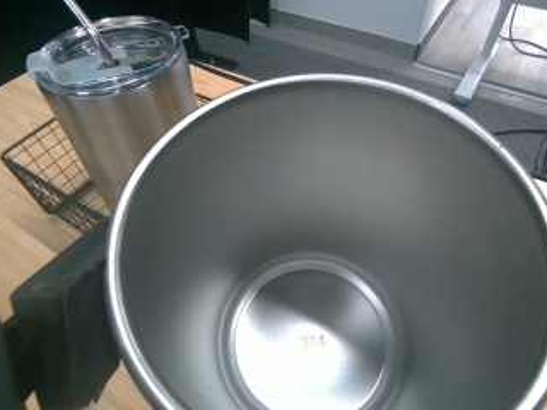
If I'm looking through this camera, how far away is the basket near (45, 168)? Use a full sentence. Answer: The z-distance from the camera to the basket near (45, 168) is 401 mm.
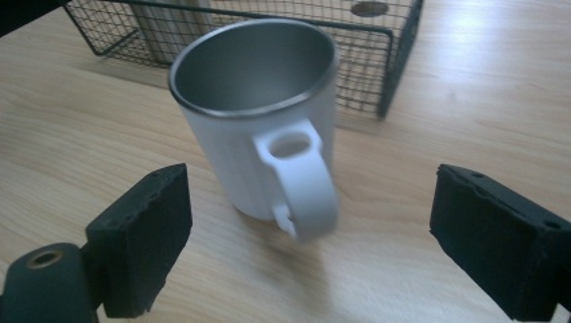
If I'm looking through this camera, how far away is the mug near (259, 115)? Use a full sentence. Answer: The z-distance from the camera to the mug near (259, 115) is 121 mm.
